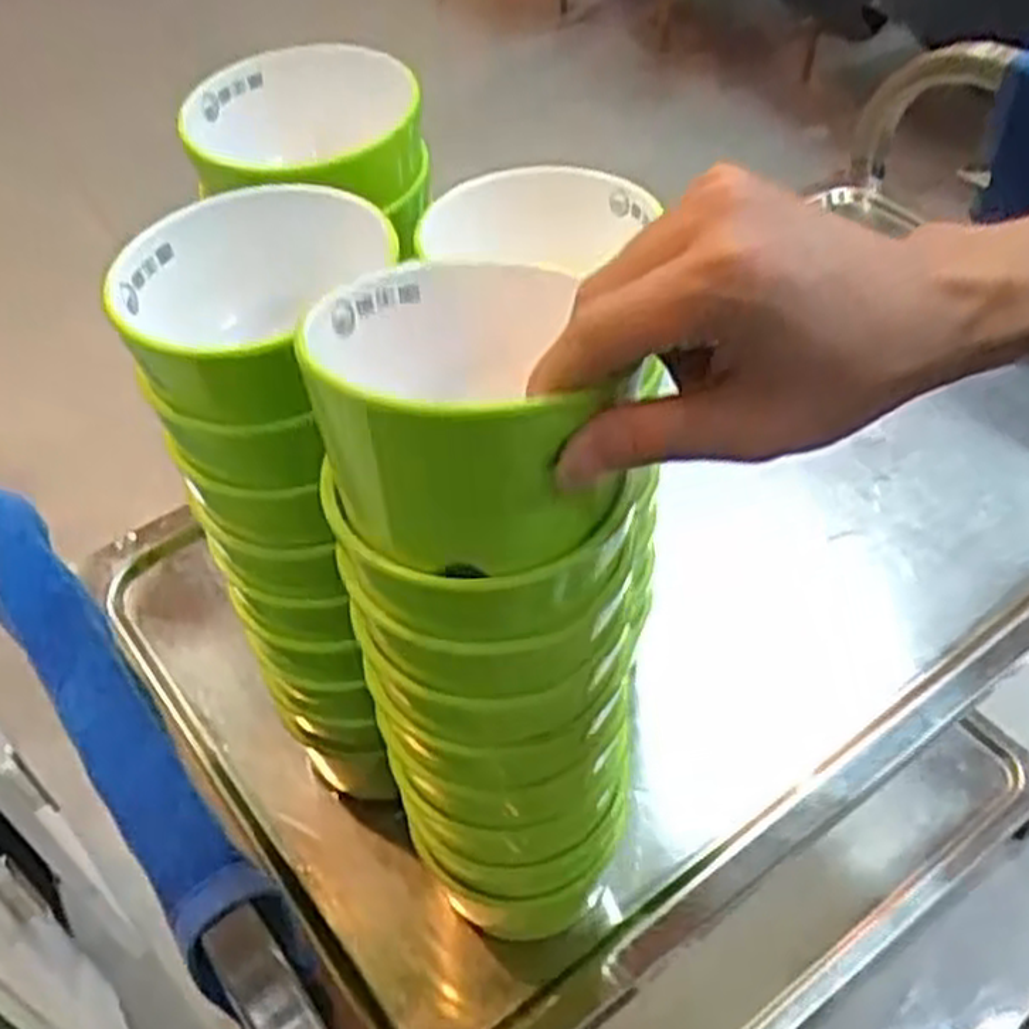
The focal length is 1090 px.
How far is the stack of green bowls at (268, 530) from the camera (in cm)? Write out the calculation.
Endpoints: (325, 185), (322, 779)
Physical span ≈ 28.6 cm
Span in the image = sqrt((325 - 322)^2 + (779 - 185)^2) = 594 px
Distance = focal length * physical span / span in the image = 1090 * 28.6 / 594 = 52.5 cm
